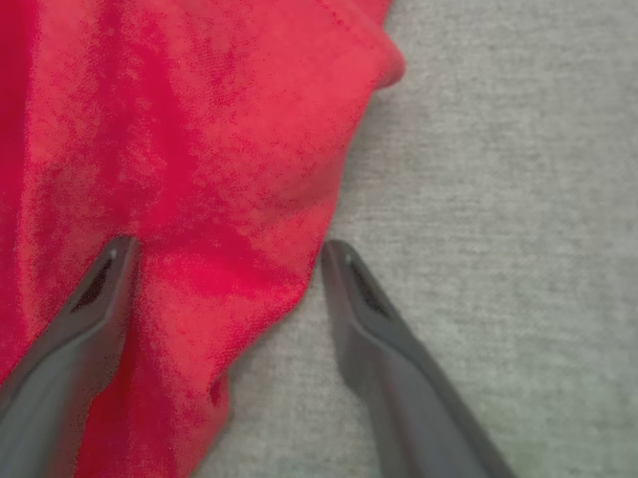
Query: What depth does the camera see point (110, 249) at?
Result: about 3.7 in
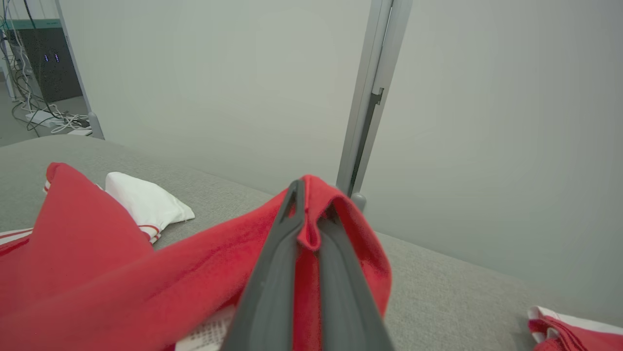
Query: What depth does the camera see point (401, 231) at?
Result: about 23.6 in
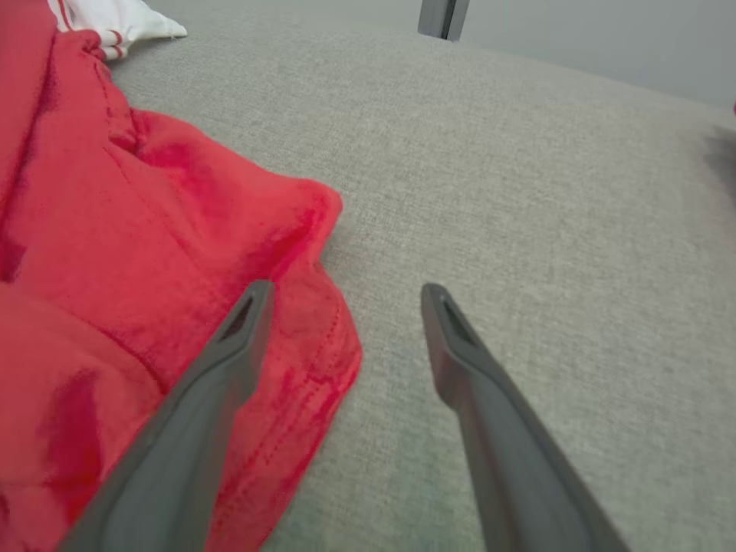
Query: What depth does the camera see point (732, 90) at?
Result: about 18.0 in
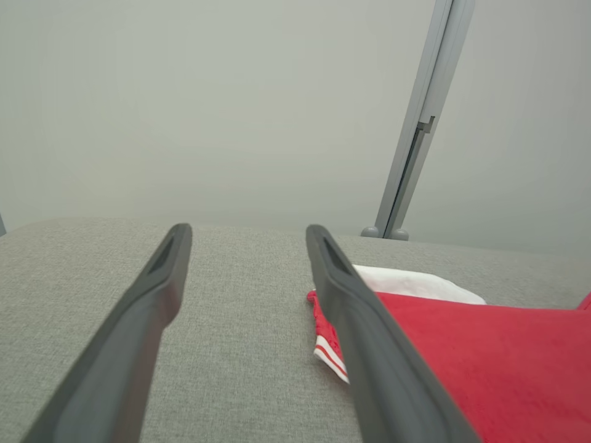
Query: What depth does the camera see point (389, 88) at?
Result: about 23.8 in
